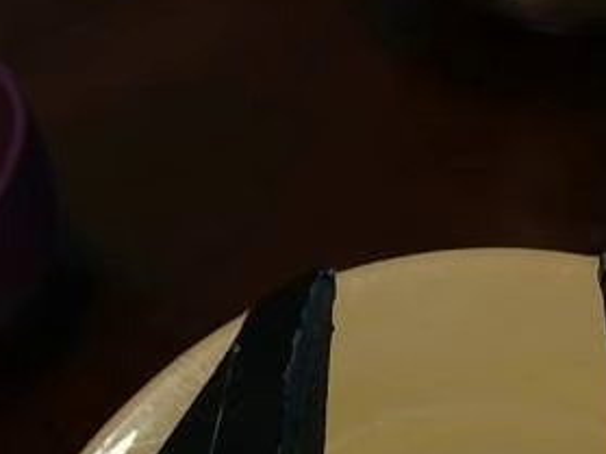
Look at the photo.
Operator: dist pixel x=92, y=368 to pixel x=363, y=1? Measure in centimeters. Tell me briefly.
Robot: 16.1 cm or so.
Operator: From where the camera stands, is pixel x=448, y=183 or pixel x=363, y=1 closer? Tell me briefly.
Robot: It's pixel x=448, y=183.
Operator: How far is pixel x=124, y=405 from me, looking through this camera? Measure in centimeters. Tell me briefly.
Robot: The depth is 22.2 cm.
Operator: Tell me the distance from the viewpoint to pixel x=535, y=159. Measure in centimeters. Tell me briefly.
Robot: Pixel x=535, y=159 sits about 25.6 cm away.
